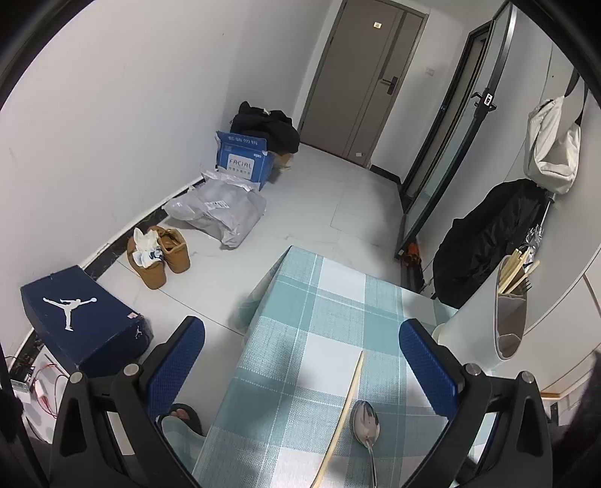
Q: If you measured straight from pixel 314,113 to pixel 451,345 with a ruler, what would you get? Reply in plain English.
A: It's about 2.50 meters.
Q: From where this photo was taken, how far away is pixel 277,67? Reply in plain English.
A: It's about 1.23 meters away.
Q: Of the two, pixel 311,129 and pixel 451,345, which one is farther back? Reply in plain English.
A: Pixel 311,129, by depth.
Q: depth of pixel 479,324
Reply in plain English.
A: Approximately 0.20 meters.
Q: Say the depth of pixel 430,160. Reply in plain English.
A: Depth: 1.63 meters.
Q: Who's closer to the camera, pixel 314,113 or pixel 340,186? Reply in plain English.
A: I'd say pixel 340,186.
